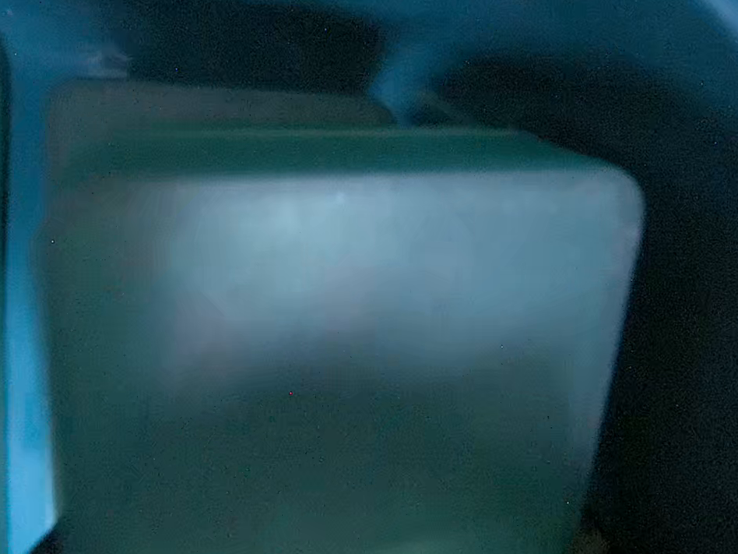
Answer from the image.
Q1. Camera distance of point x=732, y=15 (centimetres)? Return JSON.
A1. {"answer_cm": 5.5}

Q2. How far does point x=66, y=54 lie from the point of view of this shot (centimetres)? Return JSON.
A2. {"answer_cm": 10.4}

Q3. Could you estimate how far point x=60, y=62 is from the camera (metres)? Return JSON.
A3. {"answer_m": 0.104}

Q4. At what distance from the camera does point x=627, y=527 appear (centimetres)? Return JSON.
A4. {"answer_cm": 9.8}

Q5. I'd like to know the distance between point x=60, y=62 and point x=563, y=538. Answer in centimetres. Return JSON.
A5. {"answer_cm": 12.5}

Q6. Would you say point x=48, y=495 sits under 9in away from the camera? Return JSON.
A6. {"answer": true}

